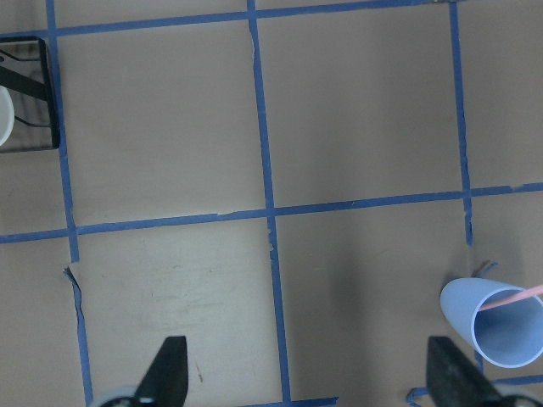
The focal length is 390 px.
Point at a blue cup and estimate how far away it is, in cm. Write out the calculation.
Location: (506, 332)
Endpoints: (491, 281), (491, 362)
Size in the image = 362 - 281 = 81 px
Real size ≈ 8.1 cm
Distance = focal length * real size / size in the image = 390 * 8.1 / 81 = 39.0 cm
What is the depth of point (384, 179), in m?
0.481
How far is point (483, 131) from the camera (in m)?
0.480
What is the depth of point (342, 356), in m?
0.486
